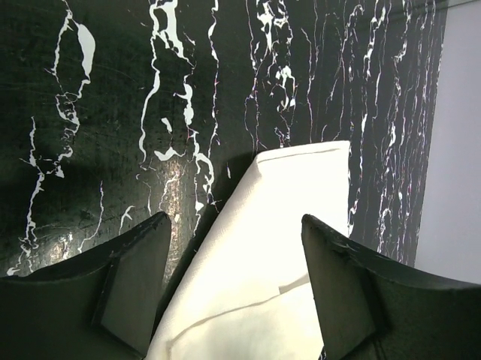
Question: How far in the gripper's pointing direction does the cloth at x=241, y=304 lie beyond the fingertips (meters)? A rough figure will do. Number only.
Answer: 0.01

